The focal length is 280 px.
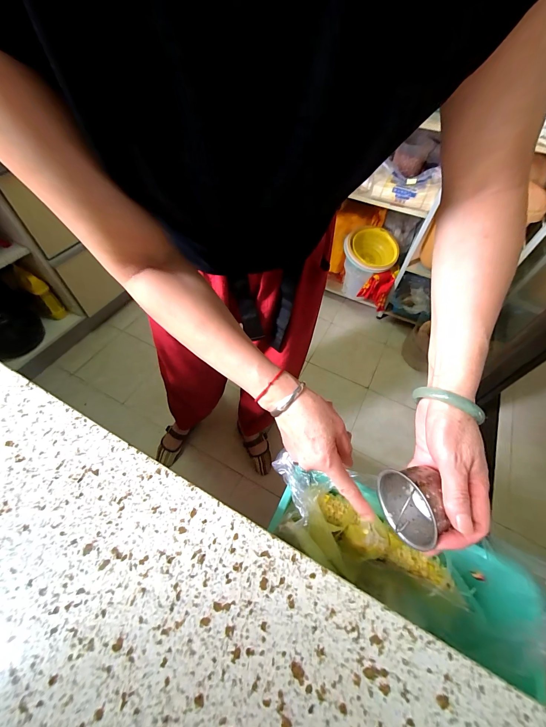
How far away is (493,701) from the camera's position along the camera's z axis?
221 mm

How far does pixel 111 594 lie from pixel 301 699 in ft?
0.58

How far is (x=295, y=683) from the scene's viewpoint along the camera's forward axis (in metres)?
0.22

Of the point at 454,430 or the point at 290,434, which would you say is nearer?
the point at 454,430

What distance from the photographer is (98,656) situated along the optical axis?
226 millimetres

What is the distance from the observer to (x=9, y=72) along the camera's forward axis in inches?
6.11

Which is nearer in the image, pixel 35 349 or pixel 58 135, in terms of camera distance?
pixel 58 135

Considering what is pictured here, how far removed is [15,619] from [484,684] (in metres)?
0.39

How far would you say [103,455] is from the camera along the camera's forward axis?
316 millimetres

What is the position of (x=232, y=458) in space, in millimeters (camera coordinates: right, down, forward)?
(-158, 366, 1093)

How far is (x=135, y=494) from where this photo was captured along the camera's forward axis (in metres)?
0.29

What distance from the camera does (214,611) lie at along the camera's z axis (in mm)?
245

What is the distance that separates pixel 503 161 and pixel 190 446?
1105 millimetres

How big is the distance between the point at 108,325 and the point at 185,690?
4.835 ft

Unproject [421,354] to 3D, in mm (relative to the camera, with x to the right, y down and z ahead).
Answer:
(672, -41, 1276)

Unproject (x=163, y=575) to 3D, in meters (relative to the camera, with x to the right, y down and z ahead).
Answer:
(-0.100, 0.193, 0.257)

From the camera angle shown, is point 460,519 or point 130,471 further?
point 130,471

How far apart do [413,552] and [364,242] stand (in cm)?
134.4

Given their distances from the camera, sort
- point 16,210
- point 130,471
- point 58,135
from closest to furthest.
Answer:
point 58,135, point 130,471, point 16,210

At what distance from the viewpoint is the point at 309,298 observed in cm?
53.8

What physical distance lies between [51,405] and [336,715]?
1.336 ft

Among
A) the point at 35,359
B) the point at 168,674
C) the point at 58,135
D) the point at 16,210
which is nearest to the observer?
the point at 58,135

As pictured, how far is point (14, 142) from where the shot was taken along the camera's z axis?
0.18m
